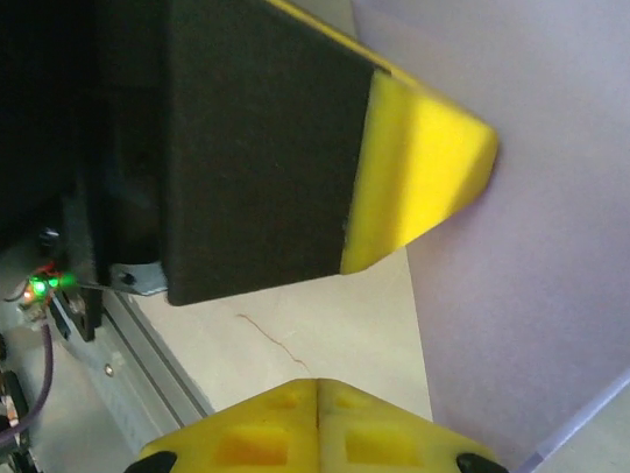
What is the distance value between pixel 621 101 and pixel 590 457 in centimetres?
7.3

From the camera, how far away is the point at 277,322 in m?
0.17

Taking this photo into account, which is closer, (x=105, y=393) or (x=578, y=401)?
(x=578, y=401)

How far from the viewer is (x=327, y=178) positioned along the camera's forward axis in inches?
2.91

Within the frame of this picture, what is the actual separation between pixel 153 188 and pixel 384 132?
4.2 cm

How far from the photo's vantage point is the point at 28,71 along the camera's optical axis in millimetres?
64

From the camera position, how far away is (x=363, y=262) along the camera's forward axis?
3.24 inches

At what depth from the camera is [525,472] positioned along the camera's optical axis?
10.8 cm

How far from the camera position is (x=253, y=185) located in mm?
74

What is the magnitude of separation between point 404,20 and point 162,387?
24.0 cm

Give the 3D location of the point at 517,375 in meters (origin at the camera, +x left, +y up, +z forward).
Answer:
(-0.047, -0.032, 0.105)

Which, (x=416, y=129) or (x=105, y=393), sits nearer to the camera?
(x=416, y=129)

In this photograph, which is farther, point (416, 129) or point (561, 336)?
point (561, 336)

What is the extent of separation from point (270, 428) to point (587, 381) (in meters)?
0.07

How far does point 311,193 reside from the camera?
0.246ft

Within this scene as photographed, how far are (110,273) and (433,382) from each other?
86mm

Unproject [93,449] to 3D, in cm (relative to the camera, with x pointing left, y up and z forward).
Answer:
(20.8, -20.0, 42.5)

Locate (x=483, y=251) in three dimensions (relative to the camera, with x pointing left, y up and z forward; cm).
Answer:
(-3.9, -0.3, 10.5)

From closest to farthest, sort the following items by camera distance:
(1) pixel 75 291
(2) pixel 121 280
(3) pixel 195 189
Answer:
(3) pixel 195 189
(2) pixel 121 280
(1) pixel 75 291

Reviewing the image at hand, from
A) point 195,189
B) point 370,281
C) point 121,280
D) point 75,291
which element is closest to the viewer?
point 195,189

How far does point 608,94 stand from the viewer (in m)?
0.08

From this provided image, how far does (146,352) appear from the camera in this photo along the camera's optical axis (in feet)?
0.91

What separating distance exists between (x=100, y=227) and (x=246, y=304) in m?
0.10
